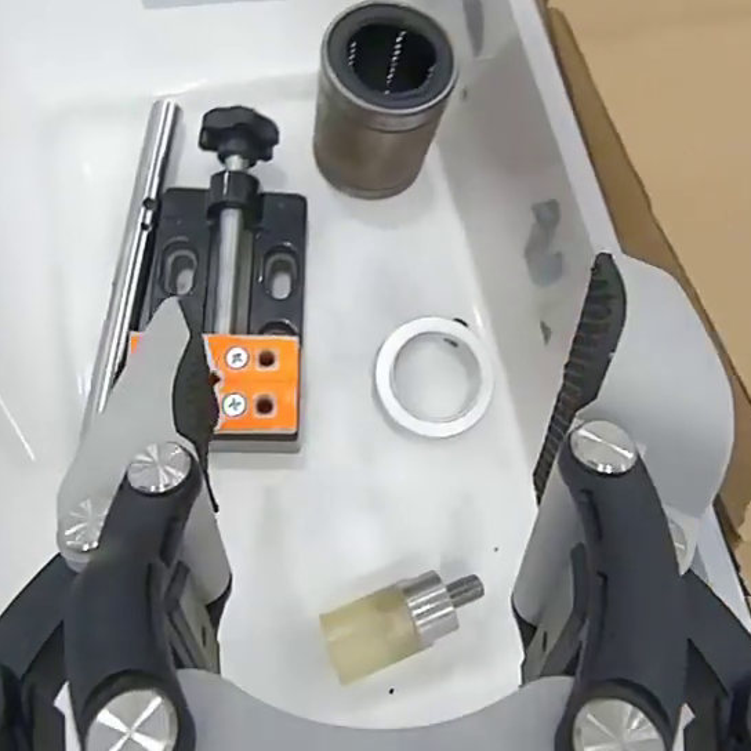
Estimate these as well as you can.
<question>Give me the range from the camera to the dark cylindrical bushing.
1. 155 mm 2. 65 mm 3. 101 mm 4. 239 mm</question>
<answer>4. 239 mm</answer>
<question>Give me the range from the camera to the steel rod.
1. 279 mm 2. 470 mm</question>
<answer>1. 279 mm</answer>
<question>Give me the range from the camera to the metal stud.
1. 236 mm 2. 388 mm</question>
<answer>1. 236 mm</answer>
